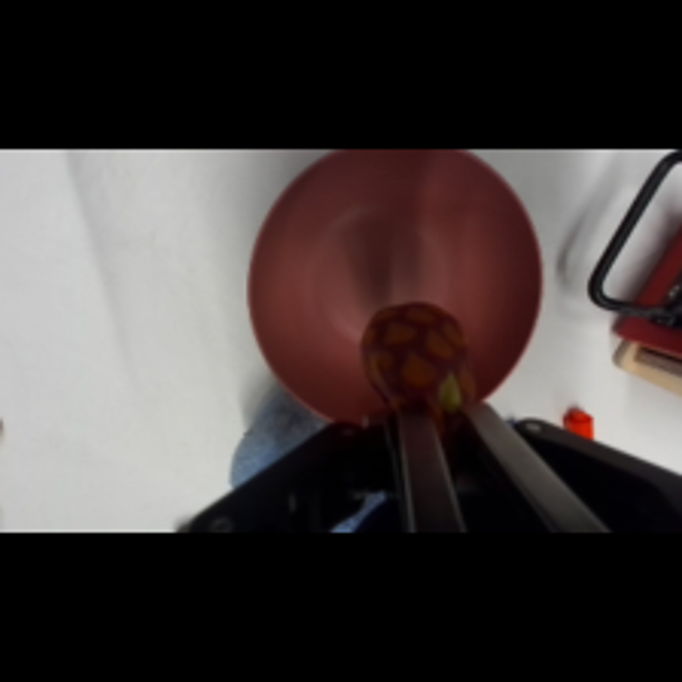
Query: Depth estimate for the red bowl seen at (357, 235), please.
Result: 263 millimeters
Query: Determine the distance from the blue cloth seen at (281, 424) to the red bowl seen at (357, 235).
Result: 142 millimeters
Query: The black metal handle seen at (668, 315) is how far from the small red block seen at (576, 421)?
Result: 102 millimeters
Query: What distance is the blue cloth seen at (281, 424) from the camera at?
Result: 239 millimeters
